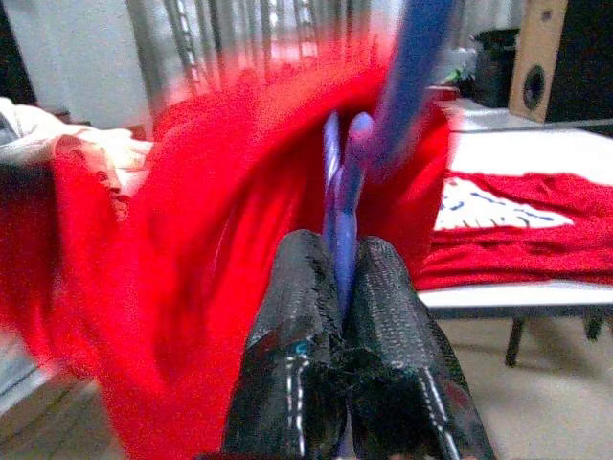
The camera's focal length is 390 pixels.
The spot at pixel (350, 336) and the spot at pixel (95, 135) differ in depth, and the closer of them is the spot at pixel (350, 336).
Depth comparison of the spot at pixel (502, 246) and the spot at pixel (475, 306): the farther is the spot at pixel (502, 246).
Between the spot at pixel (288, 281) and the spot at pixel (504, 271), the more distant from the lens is the spot at pixel (504, 271).
